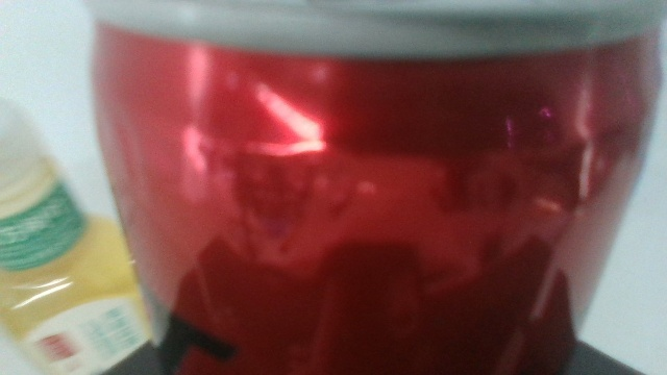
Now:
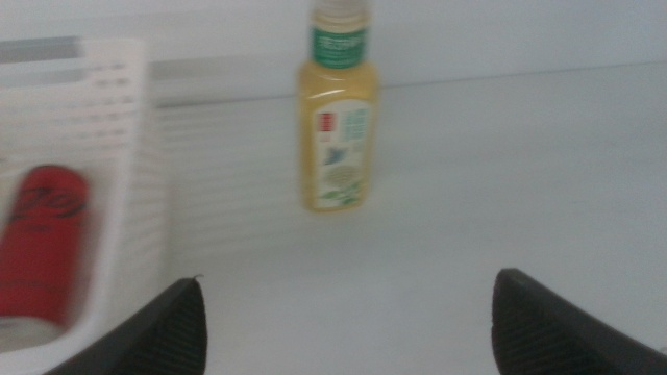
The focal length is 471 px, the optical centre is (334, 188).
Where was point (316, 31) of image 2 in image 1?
out of view
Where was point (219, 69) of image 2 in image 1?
out of view
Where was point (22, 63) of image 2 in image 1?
out of view
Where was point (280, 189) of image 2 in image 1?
out of view
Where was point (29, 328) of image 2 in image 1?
out of view
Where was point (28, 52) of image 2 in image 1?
out of view
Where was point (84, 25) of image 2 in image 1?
out of view
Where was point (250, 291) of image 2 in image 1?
out of view
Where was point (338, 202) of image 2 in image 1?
out of view
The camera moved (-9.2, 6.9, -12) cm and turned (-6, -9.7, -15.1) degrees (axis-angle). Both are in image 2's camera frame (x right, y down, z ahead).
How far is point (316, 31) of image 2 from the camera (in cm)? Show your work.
Match in image 1: out of view, so can't triangulate
Depth by eye ~ 32.2 cm
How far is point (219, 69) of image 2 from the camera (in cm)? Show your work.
Match in image 1: out of view, so can't triangulate
Depth by eye ~ 52.5 cm
